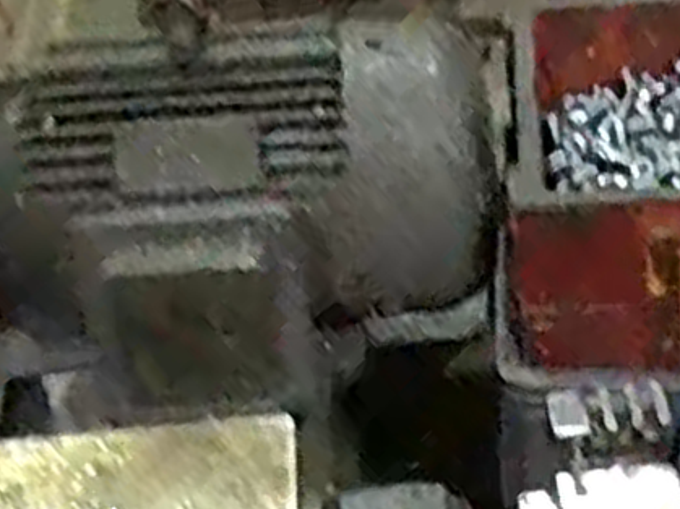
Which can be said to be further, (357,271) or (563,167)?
(563,167)

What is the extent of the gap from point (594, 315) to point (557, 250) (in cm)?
5.5

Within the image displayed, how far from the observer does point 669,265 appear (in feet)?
2.216

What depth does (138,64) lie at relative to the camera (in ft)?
2.516

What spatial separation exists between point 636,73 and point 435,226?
0.224 meters

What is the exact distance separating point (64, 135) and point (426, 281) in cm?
22.6

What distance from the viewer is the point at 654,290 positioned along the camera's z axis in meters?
0.693

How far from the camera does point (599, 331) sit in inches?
28.75

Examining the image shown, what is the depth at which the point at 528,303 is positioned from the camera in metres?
0.727

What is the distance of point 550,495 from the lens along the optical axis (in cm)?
65.9

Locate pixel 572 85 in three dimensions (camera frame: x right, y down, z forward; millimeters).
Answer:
(165, -121, 857)

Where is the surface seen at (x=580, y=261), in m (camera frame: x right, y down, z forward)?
(0.140, 0.004, 0.696)

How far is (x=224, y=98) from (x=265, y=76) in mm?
28

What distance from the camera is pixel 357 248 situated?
73.7 cm

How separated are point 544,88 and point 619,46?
60 millimetres

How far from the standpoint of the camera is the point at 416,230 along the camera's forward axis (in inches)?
29.13

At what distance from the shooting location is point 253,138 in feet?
2.367

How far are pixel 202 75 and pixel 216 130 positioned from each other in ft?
0.141

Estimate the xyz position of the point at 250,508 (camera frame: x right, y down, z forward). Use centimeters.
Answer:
(-3.6, 10.3, 49.5)
